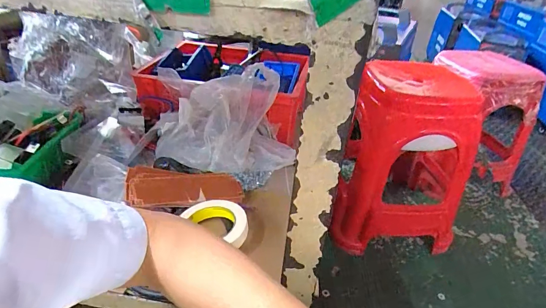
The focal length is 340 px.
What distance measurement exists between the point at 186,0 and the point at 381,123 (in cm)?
72.0

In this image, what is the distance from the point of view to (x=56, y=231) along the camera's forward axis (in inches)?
9.22

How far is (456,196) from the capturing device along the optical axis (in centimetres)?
93.1

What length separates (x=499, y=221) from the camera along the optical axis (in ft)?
3.861

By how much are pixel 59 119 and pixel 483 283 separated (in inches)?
44.75

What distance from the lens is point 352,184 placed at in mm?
973

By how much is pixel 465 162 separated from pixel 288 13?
0.835 m

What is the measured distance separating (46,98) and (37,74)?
163 mm

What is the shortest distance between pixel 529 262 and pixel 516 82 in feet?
1.804

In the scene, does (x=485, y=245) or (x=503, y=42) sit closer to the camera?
(x=485, y=245)

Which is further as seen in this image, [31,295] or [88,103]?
[88,103]

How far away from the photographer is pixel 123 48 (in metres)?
0.844

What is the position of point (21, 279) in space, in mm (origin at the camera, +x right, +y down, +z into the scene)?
(-155, 77, 210)

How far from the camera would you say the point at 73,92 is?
2.615 feet

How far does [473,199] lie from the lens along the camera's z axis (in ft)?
4.122

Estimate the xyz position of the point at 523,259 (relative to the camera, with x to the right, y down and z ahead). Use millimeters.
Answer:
(762, 321, 1038)

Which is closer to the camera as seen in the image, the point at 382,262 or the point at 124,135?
the point at 124,135

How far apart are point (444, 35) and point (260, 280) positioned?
8.463ft

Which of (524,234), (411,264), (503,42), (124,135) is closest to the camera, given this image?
(124,135)

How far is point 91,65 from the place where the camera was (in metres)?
0.858

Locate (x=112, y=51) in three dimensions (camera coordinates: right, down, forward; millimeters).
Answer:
(-407, -260, 867)

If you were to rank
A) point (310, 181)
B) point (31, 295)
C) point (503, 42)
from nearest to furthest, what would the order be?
point (31, 295) → point (310, 181) → point (503, 42)

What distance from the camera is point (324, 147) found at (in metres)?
0.290
